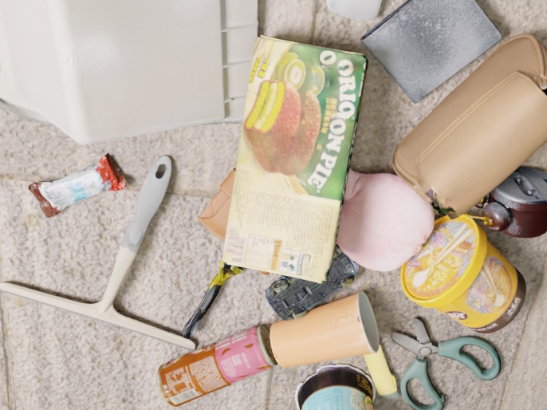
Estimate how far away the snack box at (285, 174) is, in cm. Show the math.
Edge pixels: (312, 44), (271, 273)
Actual span: about 24.3 cm
Span in the image = sqrt((312 - 271)^2 + (273 - 44)^2) = 233 px
Focal length: about 730 px
Depth = focal length * actual span / span in the image = 730 * 24.3 / 233 = 76.1 cm
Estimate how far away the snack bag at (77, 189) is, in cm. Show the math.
Edge pixels: (38, 201), (121, 168)
Actual span: about 9.9 cm
Span in the image = sqrt((121 - 38)^2 + (201 - 168)^2) = 89 px
Depth = focal length * actual span / span in the image = 730 * 9.9 / 89 = 81.2 cm
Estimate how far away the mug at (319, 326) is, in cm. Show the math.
Edge pixels: (272, 352), (375, 319)
Actual span: about 13.6 cm
Span in the image = sqrt((375 - 272)^2 + (352 - 319)^2) = 108 px
Depth = focal length * actual span / span in the image = 730 * 13.6 / 108 = 91.9 cm
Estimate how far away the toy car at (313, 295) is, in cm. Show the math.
Edge pixels: (271, 307), (353, 261)
Actual span: about 11.6 cm
Span in the image = sqrt((353 - 271)^2 + (307 - 261)^2) = 94 px
Depth = focal length * actual span / span in the image = 730 * 11.6 / 94 = 90.1 cm
